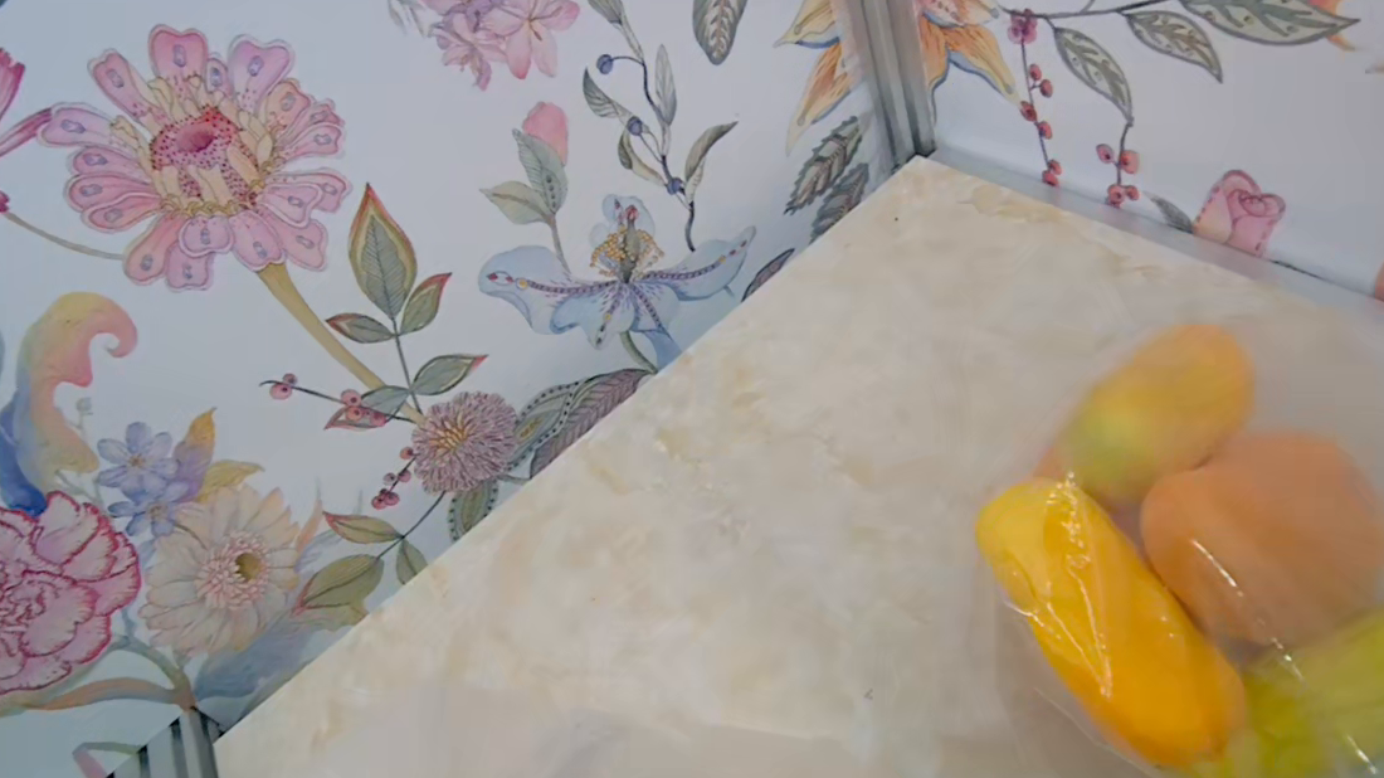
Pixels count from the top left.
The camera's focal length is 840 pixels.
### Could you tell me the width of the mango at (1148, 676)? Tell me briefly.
A grasp on the mango at (1148, 676) requires a jaw opening of about 4.6 centimeters.

